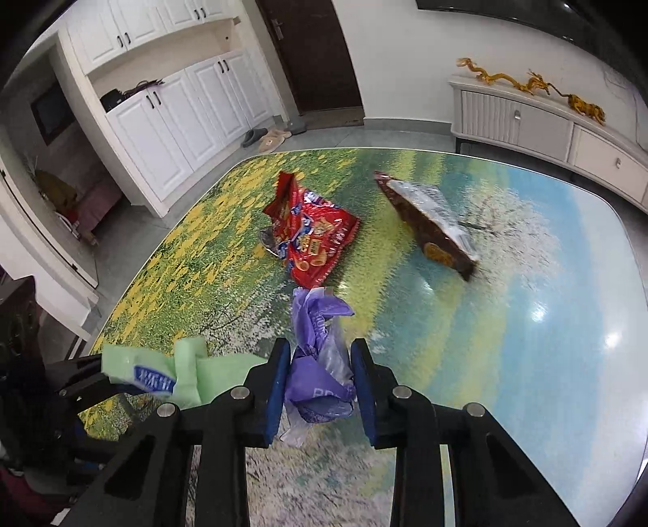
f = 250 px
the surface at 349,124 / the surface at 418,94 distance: 63.4 cm
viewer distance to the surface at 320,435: 11.8 cm
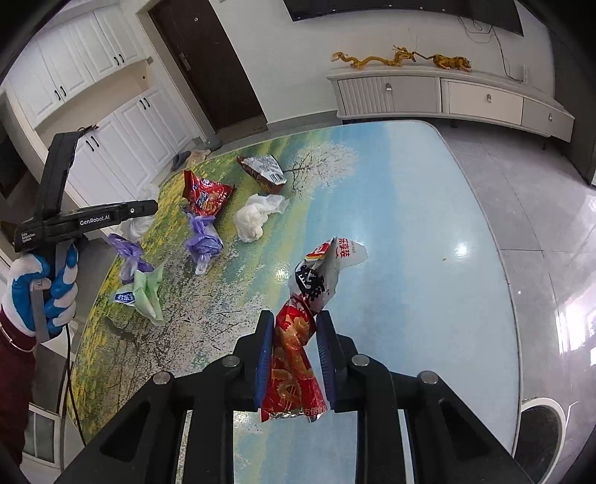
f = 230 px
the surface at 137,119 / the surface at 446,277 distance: 247.3 cm
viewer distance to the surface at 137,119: 147.8 cm
